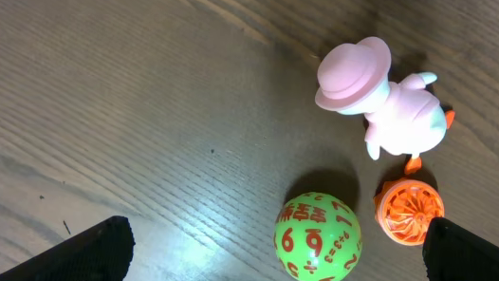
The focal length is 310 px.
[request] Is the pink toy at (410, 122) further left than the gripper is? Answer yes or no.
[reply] No.
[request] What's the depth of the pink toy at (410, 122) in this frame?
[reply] 222 mm.
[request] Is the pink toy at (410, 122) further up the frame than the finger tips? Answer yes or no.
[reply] Yes.
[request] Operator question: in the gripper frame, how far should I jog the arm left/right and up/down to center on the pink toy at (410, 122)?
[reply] 101 mm right, 25 mm down.
